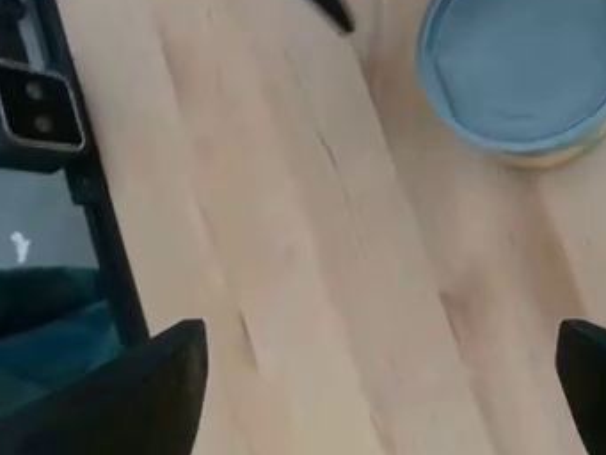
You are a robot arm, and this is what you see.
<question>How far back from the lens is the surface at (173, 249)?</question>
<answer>Roughly 29.1 cm.</answer>
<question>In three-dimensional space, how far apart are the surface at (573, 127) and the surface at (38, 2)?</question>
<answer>Roughly 29.9 cm.</answer>
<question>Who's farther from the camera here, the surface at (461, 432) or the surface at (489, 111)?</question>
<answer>The surface at (461, 432).</answer>
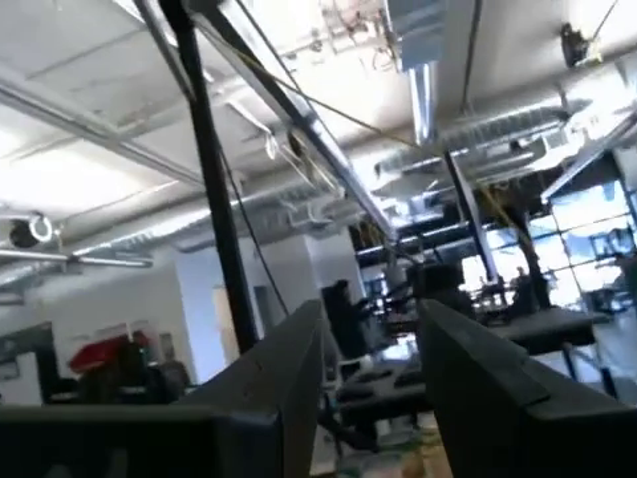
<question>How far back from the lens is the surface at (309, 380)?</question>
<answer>Roughly 8.2 cm.</answer>
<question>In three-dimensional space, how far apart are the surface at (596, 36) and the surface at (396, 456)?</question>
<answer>Roughly 416.6 cm.</answer>
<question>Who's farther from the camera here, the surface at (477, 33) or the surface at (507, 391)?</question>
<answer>The surface at (477, 33).</answer>
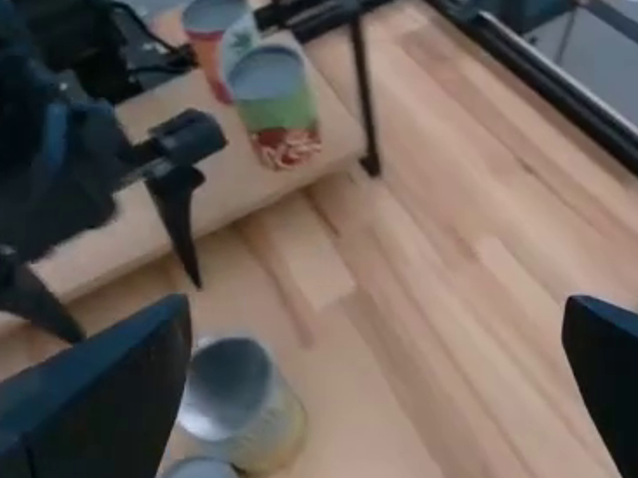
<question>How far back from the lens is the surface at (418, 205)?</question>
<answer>Roughly 49.8 cm.</answer>
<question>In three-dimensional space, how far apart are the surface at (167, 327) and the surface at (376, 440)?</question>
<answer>Roughly 33.6 cm.</answer>
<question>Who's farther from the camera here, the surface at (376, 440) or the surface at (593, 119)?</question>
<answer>The surface at (593, 119).</answer>
